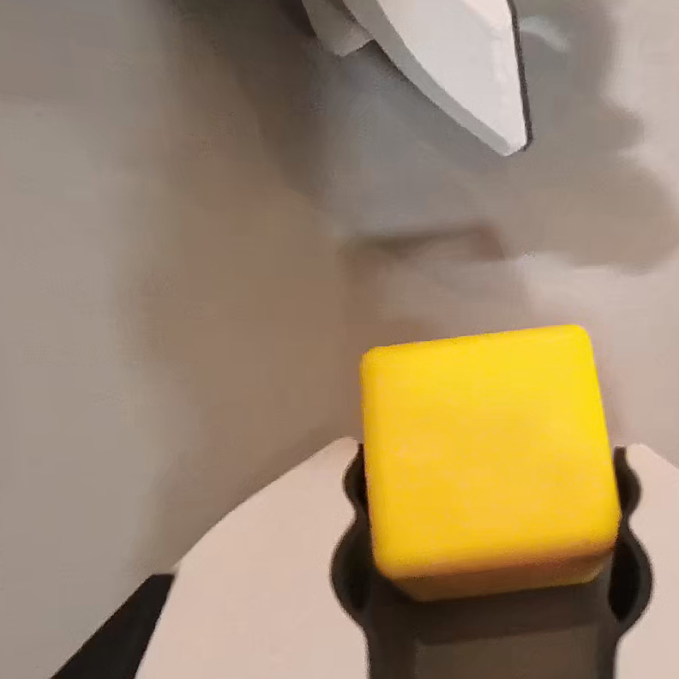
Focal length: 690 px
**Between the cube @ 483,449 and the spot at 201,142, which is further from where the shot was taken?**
the spot at 201,142

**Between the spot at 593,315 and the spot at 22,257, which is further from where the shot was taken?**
the spot at 22,257

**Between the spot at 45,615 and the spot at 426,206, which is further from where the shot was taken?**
the spot at 426,206

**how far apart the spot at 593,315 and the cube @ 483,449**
7 centimetres

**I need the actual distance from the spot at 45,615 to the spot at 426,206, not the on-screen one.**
13 centimetres

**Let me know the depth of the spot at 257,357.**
18 centimetres

